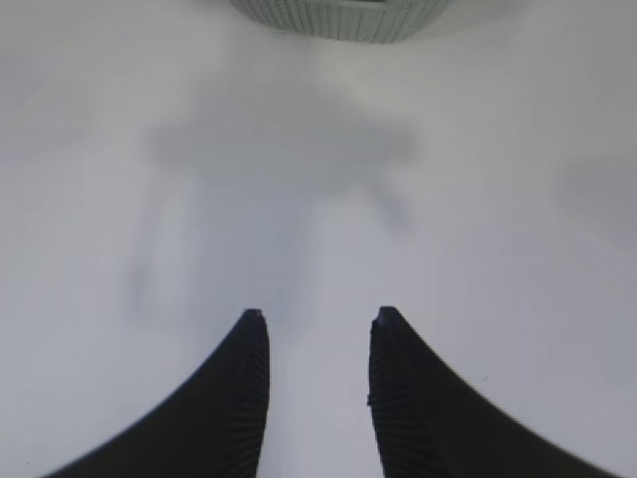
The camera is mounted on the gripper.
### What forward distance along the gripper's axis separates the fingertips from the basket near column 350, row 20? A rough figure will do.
17 cm.

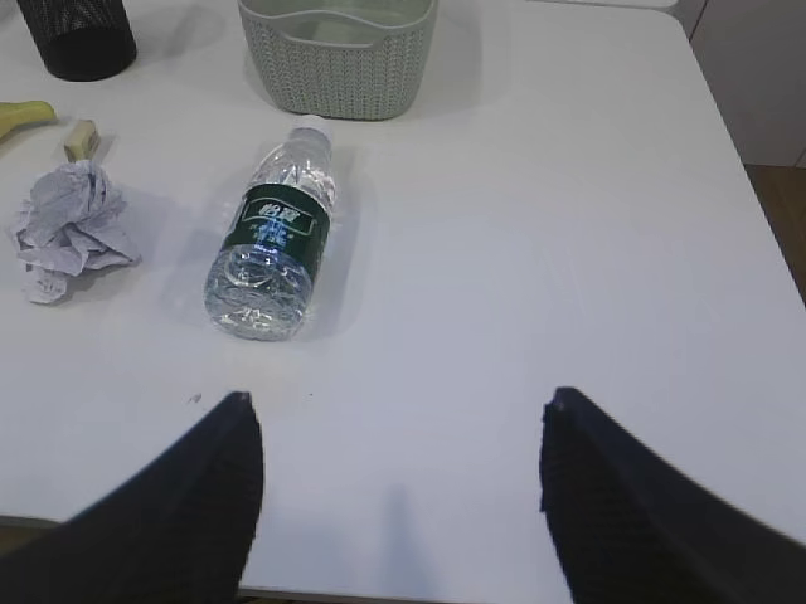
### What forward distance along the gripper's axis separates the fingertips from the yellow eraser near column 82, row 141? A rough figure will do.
37 cm.

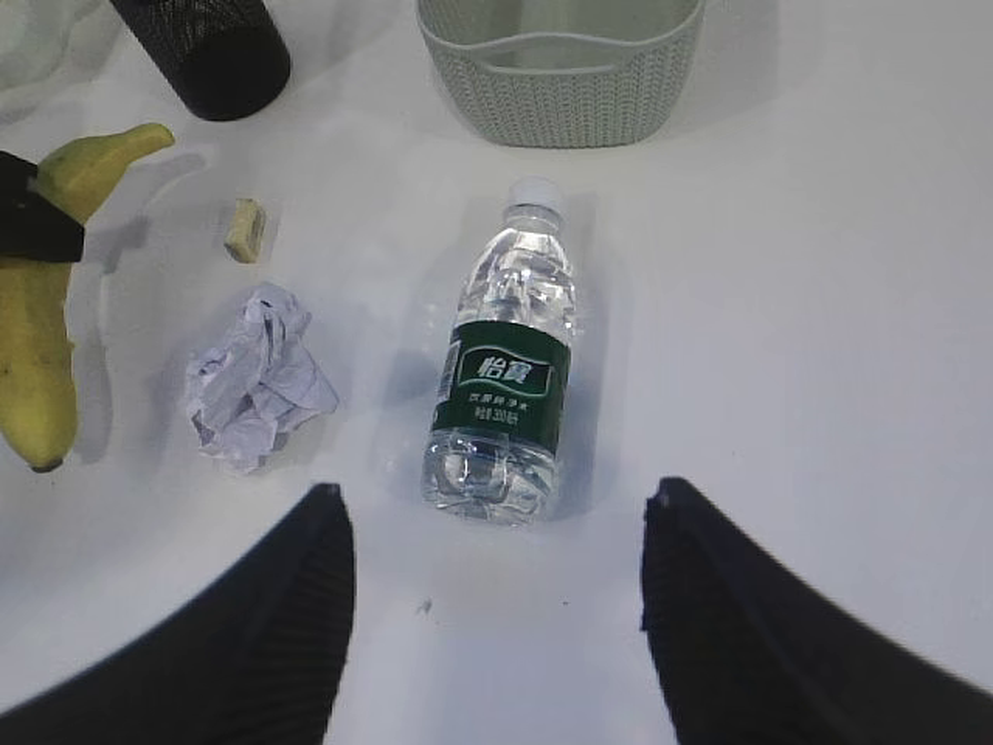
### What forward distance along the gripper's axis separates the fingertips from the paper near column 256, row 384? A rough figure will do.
24 cm.

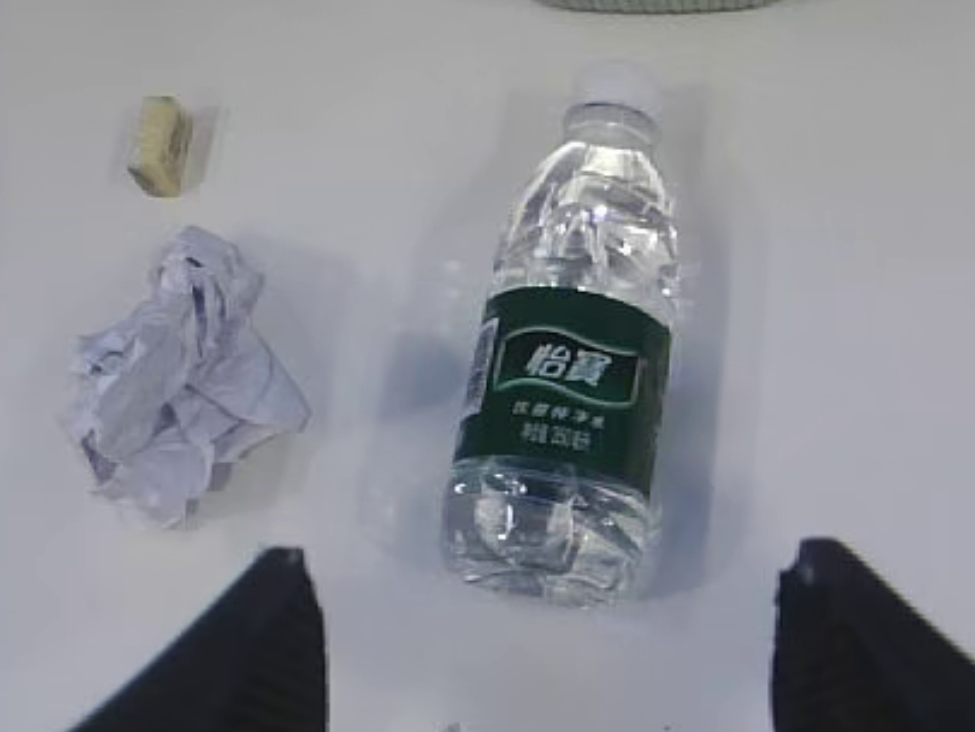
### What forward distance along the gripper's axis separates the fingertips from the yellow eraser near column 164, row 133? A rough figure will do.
34 cm.

